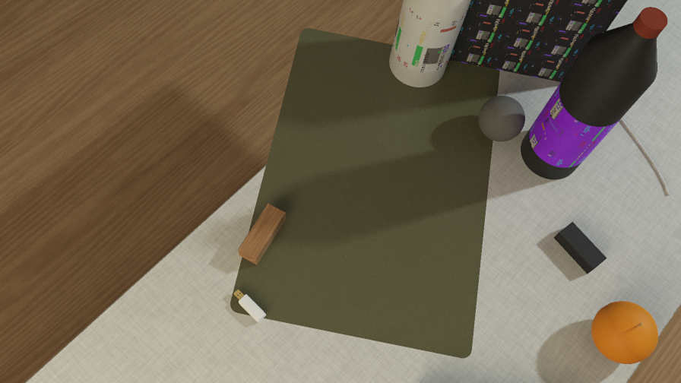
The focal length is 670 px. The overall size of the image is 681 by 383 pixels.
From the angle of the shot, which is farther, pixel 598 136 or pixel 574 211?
pixel 574 211

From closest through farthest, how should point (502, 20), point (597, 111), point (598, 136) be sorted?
point (597, 111), point (598, 136), point (502, 20)

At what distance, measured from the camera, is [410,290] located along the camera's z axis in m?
0.895

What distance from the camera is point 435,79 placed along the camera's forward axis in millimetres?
1024

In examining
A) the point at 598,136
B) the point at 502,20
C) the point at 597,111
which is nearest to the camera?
the point at 597,111

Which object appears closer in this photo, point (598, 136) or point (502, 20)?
point (598, 136)

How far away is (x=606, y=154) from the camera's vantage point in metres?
1.006

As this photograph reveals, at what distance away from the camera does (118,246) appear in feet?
5.709

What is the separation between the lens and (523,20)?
3.101 feet

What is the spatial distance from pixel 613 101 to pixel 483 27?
25.5cm

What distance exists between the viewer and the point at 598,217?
96.2 centimetres

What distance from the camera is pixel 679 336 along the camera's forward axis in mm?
1755

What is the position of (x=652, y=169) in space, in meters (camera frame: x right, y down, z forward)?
(0.465, -0.033, 1.002)

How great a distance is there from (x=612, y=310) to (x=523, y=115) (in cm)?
29.3

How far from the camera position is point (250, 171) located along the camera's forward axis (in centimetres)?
185.7

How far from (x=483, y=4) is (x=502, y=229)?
0.313m

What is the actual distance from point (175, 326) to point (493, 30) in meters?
0.605

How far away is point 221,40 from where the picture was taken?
2.029 m

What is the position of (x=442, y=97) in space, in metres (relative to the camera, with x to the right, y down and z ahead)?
(0.156, -0.143, 1.025)

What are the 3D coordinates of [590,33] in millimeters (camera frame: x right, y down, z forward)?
(352, -222, 944)

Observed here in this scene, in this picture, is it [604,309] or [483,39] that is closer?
[604,309]

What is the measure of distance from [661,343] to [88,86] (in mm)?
1716

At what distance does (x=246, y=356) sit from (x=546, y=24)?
61.0 cm
